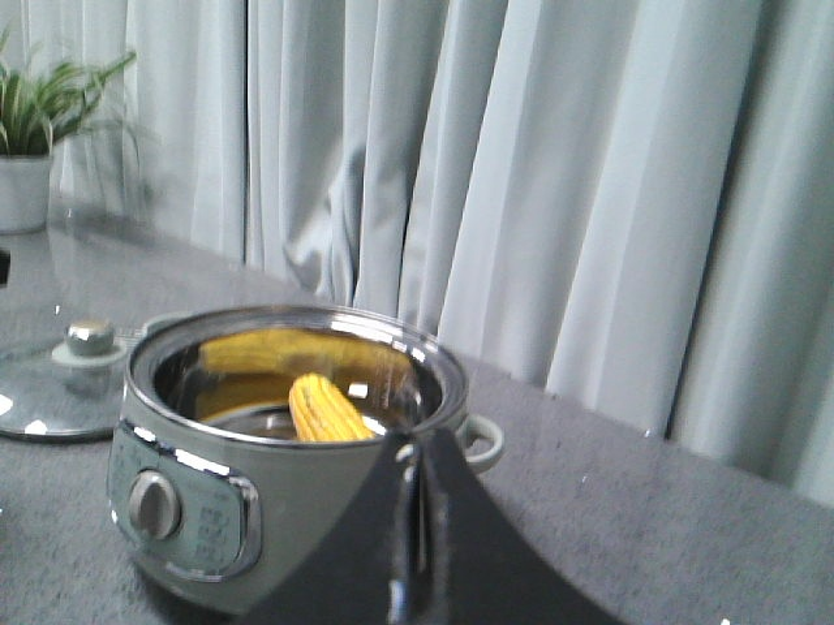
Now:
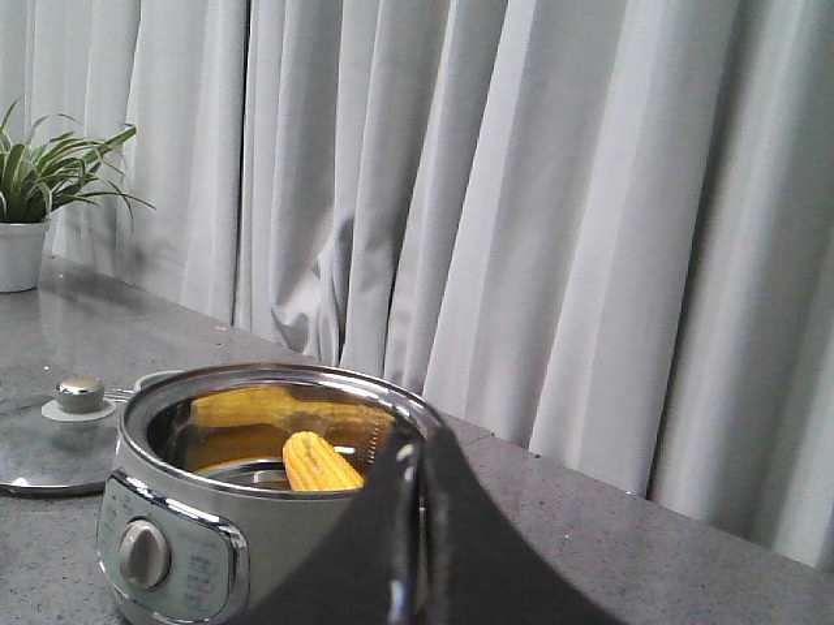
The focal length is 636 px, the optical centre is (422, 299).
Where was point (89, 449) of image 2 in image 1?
[101, 394]
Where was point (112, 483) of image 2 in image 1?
[120, 434]
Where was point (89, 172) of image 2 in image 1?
[90, 103]
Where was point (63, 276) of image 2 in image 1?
[72, 214]
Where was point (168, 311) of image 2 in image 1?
[179, 249]
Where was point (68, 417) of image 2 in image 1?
[78, 361]
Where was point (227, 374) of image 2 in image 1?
[235, 317]
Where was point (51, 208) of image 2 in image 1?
[52, 142]
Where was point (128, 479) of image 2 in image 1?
[135, 430]
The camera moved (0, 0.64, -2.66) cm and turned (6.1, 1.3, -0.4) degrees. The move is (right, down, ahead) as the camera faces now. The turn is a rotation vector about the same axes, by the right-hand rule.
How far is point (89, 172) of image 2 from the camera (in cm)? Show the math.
Match in image 1: (90, 103)
Lens distortion: small
Without the rotation = (90, 103) rotated by (-6.1, -1.3, 0.4) degrees = (82, 171)
Disparity in x = 82 - 89 = -7 px, too small to triangulate
Depth by eye: about 126.6 cm
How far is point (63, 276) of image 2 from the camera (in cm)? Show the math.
Match in image 1: (72, 214)
Lens distortion: small
Without the rotation = (72, 214) rotated by (-6.1, -1.3, 0.4) degrees = (57, 279)
Disparity in x = 57 - 63 = -6 px, too small to triangulate
Depth by eye: about 134.9 cm
